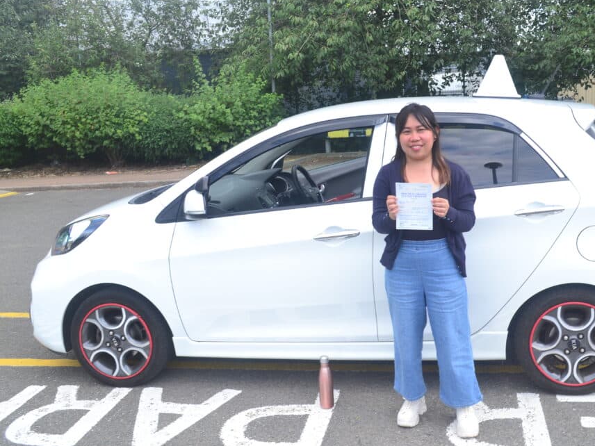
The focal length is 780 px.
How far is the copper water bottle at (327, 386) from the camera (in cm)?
435.2
